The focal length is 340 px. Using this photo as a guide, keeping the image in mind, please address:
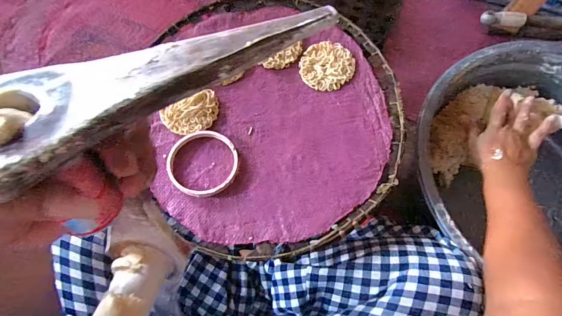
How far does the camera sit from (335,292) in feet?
1.460

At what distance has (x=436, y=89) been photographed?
0.524 metres

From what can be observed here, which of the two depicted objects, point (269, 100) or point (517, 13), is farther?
point (517, 13)

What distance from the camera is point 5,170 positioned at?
4.72 inches

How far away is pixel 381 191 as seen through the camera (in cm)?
42.8

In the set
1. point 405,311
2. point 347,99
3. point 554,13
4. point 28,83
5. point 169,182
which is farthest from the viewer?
point 554,13

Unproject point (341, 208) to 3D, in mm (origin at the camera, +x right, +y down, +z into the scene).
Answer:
(76, 64, 422)

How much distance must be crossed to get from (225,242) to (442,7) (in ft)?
2.668

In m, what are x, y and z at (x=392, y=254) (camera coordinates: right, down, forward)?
(0.144, 0.125, 0.436)

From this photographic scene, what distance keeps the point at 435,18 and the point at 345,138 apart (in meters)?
0.592

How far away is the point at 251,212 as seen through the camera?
420 millimetres

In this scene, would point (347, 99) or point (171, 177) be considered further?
point (347, 99)

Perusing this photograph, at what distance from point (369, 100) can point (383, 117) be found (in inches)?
1.21

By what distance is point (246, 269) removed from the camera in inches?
19.50

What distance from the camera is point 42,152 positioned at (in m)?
0.125

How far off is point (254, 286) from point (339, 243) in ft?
0.460

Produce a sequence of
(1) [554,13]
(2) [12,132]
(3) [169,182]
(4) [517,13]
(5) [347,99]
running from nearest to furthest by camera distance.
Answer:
(2) [12,132] → (3) [169,182] → (5) [347,99] → (4) [517,13] → (1) [554,13]

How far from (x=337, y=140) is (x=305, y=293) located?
207mm

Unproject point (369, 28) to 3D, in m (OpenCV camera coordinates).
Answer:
(0.183, -0.269, 0.696)

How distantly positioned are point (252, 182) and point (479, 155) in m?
0.336

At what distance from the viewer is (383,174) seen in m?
0.435

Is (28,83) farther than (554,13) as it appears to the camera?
No

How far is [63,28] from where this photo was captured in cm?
75.5
